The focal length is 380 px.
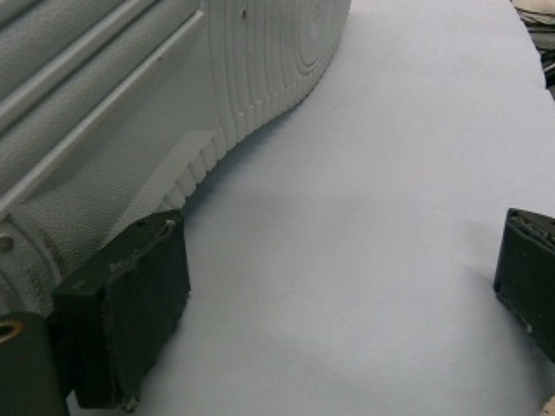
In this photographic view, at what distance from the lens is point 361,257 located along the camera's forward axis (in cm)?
10.7

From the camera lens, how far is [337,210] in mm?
118

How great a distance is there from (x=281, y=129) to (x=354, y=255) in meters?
0.062

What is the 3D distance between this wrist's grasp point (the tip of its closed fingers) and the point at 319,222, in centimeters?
0.7

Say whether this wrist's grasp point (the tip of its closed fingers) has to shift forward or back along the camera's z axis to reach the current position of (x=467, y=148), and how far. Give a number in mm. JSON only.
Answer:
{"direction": "forward", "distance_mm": 21}

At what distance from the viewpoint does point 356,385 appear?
0.085 m

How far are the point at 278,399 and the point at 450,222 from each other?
0.232 ft

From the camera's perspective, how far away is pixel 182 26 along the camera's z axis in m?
0.084

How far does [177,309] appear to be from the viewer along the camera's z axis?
0.273 ft

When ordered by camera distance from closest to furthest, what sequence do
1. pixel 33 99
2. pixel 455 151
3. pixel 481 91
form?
pixel 33 99 < pixel 455 151 < pixel 481 91

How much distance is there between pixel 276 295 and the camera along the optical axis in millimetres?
101

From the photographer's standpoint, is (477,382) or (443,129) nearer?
(477,382)

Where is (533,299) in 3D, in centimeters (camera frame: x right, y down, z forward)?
(5.3, 1.9, 7.4)

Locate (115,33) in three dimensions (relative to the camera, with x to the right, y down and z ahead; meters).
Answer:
(-0.029, -0.032, 0.071)

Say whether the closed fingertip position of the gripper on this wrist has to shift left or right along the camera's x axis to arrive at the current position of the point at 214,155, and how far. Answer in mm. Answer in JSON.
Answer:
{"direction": "left", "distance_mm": 36}

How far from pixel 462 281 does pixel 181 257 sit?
73 millimetres

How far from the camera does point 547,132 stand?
135 mm

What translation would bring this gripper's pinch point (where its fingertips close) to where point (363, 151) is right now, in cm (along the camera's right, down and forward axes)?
(1.3, -2.7, 2.3)

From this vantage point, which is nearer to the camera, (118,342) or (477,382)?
(118,342)

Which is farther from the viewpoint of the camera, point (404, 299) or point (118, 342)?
point (404, 299)

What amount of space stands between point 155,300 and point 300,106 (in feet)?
0.344

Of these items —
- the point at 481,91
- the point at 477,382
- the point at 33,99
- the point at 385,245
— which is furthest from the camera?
the point at 481,91

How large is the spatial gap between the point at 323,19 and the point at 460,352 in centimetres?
13.1

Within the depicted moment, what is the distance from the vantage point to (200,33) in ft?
0.292

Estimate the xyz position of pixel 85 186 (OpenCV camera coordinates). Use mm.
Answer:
(-37, -4, 76)

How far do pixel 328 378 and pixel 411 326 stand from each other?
0.081 feet

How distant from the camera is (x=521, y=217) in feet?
0.261
